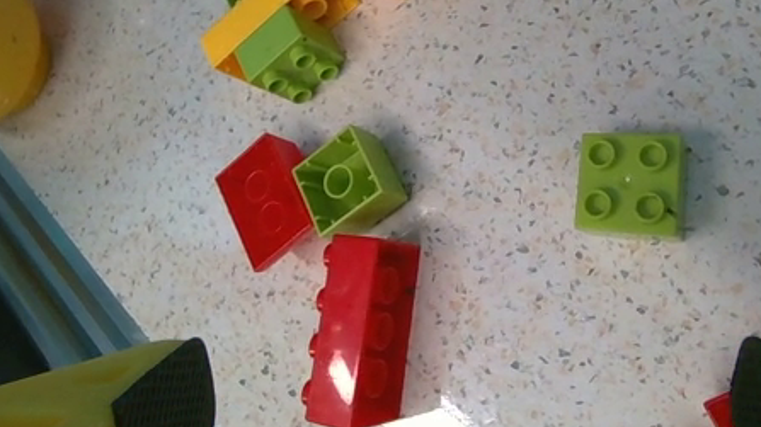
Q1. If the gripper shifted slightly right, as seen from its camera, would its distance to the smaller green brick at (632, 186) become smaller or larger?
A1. smaller

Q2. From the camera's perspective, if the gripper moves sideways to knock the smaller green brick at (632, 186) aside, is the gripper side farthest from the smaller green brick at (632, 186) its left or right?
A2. left

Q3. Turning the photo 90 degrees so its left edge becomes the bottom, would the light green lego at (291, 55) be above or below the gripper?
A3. below

